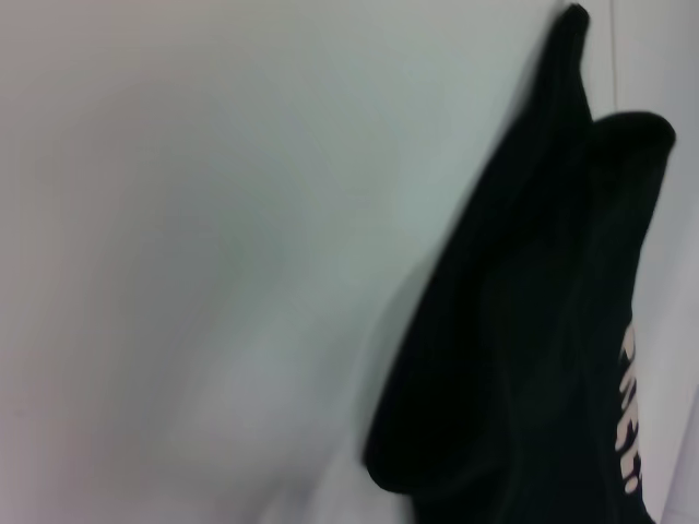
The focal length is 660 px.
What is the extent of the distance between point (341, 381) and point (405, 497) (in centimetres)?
7.3

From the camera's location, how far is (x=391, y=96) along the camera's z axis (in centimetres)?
18.8

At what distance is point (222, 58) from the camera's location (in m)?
0.13

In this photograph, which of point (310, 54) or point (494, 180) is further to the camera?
point (494, 180)

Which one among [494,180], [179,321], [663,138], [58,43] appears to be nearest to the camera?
[58,43]

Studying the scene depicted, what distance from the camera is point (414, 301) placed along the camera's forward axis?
0.717ft

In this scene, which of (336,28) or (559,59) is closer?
(336,28)

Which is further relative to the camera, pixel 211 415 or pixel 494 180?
pixel 494 180

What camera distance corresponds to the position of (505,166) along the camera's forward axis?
0.839 feet

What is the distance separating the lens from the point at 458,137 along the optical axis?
0.23 metres

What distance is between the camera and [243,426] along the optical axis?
0.505ft

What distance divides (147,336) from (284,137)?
0.181ft

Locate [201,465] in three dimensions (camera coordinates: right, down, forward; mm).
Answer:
(-30, 43, 145)

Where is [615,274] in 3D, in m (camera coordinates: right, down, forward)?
(0.137, 0.004, 0.337)

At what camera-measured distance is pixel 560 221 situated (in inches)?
10.17

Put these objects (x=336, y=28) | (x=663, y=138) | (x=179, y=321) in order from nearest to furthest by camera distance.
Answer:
(x=179, y=321), (x=336, y=28), (x=663, y=138)

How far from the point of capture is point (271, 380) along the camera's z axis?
0.526ft

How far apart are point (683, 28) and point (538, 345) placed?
1.367ft

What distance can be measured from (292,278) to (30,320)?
0.220 ft

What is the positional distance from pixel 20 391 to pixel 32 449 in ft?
0.04

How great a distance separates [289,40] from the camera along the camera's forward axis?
148 mm

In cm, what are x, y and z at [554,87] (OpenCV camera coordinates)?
(8.7, -7.4, 27.6)

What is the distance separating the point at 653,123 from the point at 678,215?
383mm
